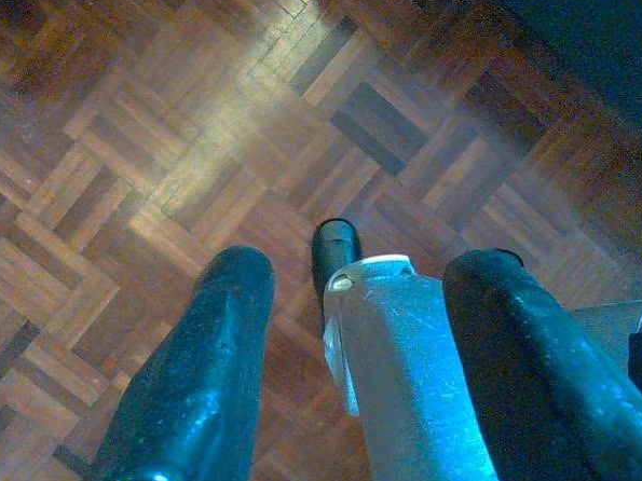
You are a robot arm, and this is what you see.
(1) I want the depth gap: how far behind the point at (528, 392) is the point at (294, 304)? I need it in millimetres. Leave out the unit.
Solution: 589
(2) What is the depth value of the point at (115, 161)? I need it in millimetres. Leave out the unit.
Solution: 631
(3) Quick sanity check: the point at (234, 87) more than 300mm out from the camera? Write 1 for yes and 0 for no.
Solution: 1
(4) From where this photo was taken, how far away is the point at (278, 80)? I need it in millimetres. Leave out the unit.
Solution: 624
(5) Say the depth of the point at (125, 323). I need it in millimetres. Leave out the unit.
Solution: 650
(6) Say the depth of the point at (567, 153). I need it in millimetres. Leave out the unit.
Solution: 643
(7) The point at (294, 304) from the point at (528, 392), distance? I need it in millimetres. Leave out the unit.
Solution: 598
